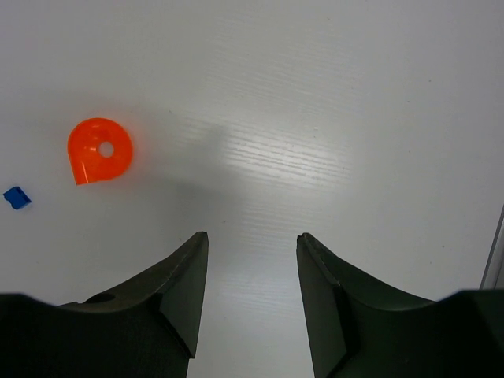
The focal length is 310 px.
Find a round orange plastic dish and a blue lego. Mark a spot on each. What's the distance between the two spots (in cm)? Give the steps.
Round orange plastic dish: at (91, 167), depth ≈ 23.8 cm
Blue lego: at (16, 197), depth ≈ 24.1 cm
Gap in the image plane ≈ 6.5 cm
Depth gap = 24.1 − 23.8 = 0.3 cm
Total distance = √(gap in the image plane² + depth gap²) = √(6.5² + 0.3²) = 6.5 cm
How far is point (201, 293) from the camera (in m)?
0.13
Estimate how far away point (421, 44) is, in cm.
27.6
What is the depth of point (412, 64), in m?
0.28
